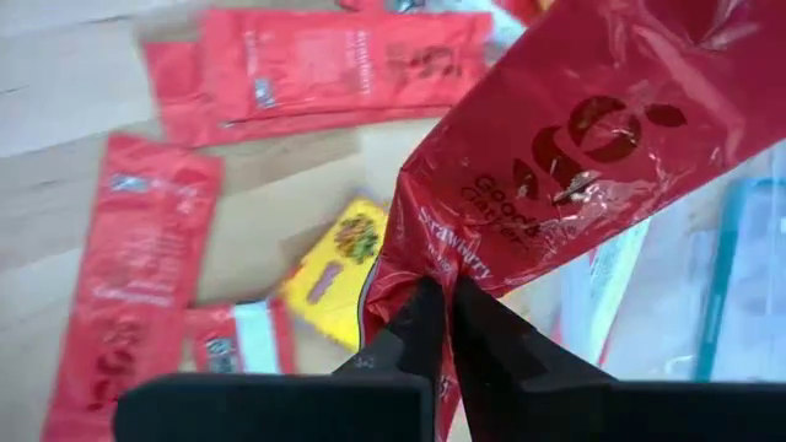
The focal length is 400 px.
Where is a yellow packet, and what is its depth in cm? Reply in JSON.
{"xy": [321, 290], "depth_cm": 21.8}
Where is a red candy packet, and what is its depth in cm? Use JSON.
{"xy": [296, 63], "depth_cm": 20.2}
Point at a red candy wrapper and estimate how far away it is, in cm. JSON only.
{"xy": [160, 182], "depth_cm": 18.7}
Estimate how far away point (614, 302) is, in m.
0.290
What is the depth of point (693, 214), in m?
0.307
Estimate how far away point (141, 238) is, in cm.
18.7
